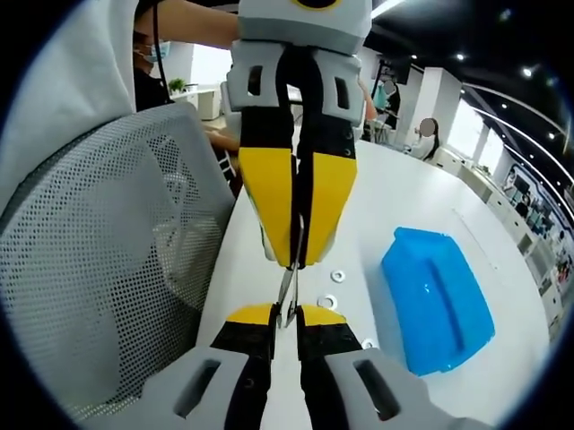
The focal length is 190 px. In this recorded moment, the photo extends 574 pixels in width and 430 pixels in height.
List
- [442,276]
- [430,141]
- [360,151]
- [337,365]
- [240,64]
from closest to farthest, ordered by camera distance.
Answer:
[337,365], [240,64], [442,276], [360,151], [430,141]

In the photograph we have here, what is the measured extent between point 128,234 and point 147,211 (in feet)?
0.104

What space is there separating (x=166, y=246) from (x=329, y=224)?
184 mm

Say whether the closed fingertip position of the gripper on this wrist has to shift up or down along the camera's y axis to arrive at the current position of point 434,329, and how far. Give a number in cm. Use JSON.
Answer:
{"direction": "down", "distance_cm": 3.0}

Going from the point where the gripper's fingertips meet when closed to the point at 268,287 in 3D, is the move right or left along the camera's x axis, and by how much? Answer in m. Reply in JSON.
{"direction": "left", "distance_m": 0.024}

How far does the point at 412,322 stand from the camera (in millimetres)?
135

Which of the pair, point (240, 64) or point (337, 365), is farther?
point (240, 64)

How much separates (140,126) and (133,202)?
75mm

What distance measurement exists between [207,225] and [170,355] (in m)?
0.173

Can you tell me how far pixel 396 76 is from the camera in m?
1.245

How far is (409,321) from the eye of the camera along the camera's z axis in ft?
0.457

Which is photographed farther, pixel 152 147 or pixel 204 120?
pixel 204 120

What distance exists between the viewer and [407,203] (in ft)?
1.184

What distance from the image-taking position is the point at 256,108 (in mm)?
72

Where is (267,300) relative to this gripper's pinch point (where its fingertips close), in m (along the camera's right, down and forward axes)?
(-0.024, 0.013, 0.038)

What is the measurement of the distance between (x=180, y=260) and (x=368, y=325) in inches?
8.38

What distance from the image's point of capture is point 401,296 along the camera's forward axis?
0.536ft

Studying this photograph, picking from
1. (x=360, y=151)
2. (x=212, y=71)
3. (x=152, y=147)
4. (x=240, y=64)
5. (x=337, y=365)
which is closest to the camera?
(x=337, y=365)

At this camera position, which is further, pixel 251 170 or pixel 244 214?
pixel 244 214

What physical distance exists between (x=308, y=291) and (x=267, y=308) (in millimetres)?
91

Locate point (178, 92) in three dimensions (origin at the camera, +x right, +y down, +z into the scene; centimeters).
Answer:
(-212.5, -244.9, 259.7)

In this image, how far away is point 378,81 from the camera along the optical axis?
1442mm

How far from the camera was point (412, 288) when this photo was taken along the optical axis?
149mm

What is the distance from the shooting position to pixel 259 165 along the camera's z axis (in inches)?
2.74

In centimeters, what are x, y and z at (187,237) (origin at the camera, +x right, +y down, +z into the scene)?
(-12.2, 2.2, 20.7)

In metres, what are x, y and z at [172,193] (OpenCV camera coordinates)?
(-0.134, -0.029, 0.188)

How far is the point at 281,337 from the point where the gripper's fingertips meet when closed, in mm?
41
